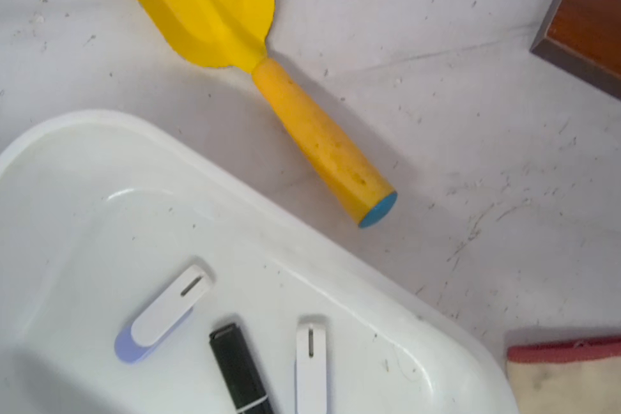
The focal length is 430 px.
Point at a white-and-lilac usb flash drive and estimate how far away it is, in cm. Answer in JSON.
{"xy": [169, 308], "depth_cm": 23.3}
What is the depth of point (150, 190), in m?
0.240
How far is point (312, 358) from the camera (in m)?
0.232
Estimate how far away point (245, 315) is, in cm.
23.5
